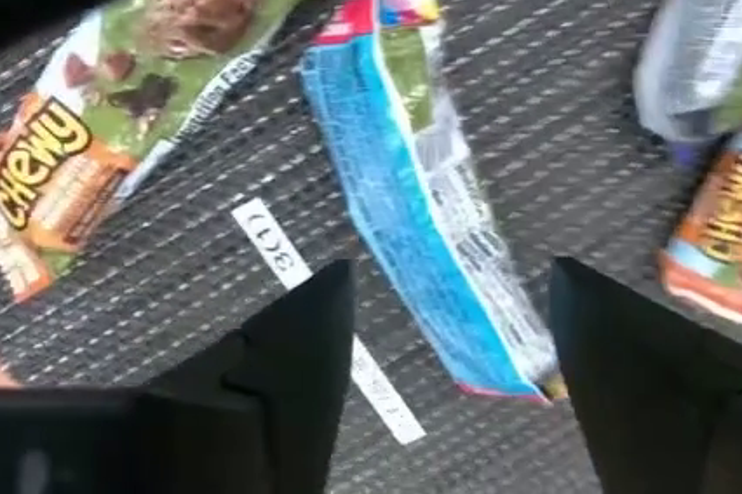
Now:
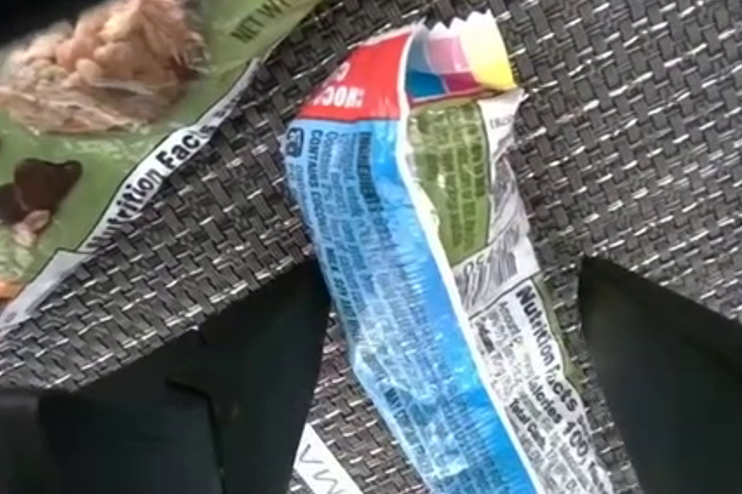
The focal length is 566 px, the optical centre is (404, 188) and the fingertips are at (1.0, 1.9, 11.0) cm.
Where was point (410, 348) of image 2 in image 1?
[387, 196]
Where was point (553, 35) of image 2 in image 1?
out of view
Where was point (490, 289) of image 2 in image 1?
[437, 161]
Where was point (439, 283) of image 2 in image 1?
[405, 145]
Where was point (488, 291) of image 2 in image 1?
[436, 162]
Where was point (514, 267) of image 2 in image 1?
[452, 149]
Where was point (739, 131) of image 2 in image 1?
[590, 55]
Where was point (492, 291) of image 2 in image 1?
[438, 163]
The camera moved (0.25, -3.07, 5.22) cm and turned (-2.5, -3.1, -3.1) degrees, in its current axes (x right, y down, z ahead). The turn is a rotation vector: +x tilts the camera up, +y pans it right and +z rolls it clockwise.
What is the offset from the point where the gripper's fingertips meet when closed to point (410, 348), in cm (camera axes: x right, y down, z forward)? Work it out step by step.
Same point in image 1: (387, 196)
Lens distortion: small
Without the rotation = (387, 196) rotated by (2.5, 3.1, 3.1) degrees = (418, 171)
Parallax in y = 171 − 348 = -177 px
Pixels from centre = 171 − 188 = -17 px
Depth = (focal length × move down − pixels from centre × move ahead) ÷ parallax = (566 × (-3.07) − (-17) × 5.22) ÷ (-177) = (-1737.62 − (-88.74)) ÷ (-177) = -1648.88 ÷ (-177) = 9.3 cm
Right of the camera = (x − centre x) × depth ÷ focal length = (410 − 404) × 9.3 ÷ 566 = 0.1 cm
Down from the camera = (y − centre y) × depth ÷ focal length = (348 − 188) × 9.3 ÷ 566 = 2.6 cm
Offset = (right, down, depth) − fingertips = (0.1, 2.6, 9.3) − (1.0, 1.9, 11.0) = (-0.9, 0.7, -1.7) cm
Is that point where the fingertips would close? yes
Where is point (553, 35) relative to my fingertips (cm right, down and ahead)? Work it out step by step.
Same point in image 1: out of view, so can't triangulate
Estimated depth ≈ 9.3 cm
Right of the camera = (x − centre x) × depth ÷ focal length = (553 − 404) × 9.3 ÷ 566 = 2.4 cm
Down from the camera = (y − centre y) × depth ÷ focal length = (35 − 188) × 9.3 ÷ 566 = -2.5 cm
Offset = (right, down, depth) − fingertips = (2.4, -2.5, 9.3) − (1.0, 1.9, 11.0) = (1.4, -4.4, -1.7) cm
Is that point where the fingertips would close? no
